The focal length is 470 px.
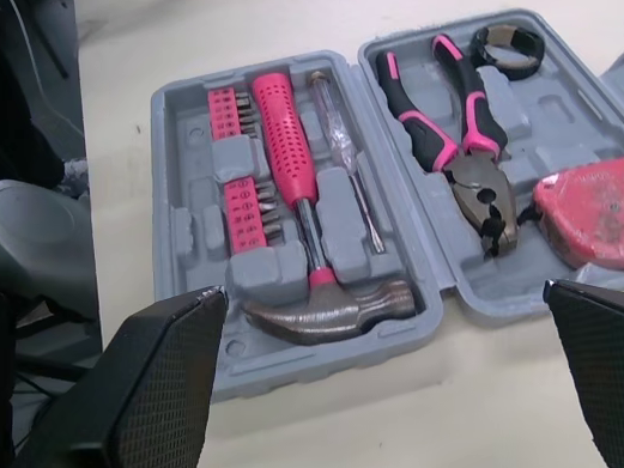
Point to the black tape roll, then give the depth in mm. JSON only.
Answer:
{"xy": [508, 48], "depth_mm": 298}

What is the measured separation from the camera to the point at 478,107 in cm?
25.5

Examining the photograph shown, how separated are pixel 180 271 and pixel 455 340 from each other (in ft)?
0.43

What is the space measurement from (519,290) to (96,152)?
10.16 inches

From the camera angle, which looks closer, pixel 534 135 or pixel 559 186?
pixel 559 186

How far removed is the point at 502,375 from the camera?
191 mm

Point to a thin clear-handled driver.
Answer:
(345,163)

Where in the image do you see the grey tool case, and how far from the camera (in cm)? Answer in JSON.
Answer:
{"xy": [577, 122], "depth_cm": 25.0}

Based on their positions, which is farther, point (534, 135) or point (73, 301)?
point (73, 301)

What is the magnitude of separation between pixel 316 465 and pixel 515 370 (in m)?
0.09

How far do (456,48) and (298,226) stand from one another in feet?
0.50

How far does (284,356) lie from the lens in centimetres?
19.1

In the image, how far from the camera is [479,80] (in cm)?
26.9

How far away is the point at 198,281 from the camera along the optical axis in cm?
22.6

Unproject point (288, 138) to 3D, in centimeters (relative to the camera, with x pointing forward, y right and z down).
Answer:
(26.3, -1.3, -5.2)

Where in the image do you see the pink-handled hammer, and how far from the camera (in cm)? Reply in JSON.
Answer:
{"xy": [304, 204], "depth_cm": 24.0}

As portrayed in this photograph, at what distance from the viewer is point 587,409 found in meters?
0.08

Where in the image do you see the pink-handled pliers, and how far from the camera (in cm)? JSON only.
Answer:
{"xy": [482, 119], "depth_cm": 24.9}

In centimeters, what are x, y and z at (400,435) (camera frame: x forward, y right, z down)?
(18.3, 3.5, 8.0)

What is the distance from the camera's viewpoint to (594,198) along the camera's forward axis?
21.0cm

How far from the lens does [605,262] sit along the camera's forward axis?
19.1 cm

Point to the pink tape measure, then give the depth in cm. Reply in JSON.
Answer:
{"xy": [609, 211], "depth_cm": 20.4}

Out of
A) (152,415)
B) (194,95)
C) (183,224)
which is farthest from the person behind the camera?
(194,95)
